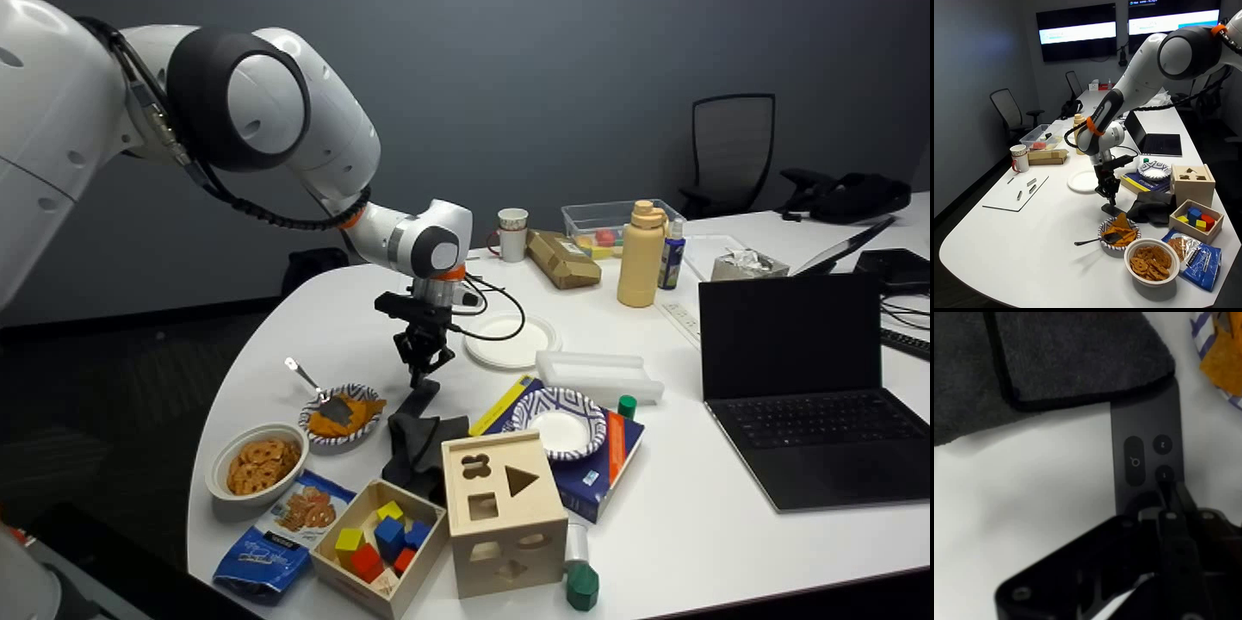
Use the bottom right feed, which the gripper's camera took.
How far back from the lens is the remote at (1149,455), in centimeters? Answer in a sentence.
The camera is separated from the remote at (1149,455) by 20.0 centimeters.

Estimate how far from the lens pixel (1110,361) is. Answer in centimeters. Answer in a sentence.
The z-distance from the camera to pixel (1110,361) is 16.8 centimeters.

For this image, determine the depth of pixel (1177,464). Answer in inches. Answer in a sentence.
The distance from the camera to pixel (1177,464) is 7.9 inches.

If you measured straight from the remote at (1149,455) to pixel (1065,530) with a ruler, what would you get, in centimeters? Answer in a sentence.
The remote at (1149,455) and pixel (1065,530) sit about 7.2 centimeters from each other.

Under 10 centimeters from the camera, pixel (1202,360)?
nope

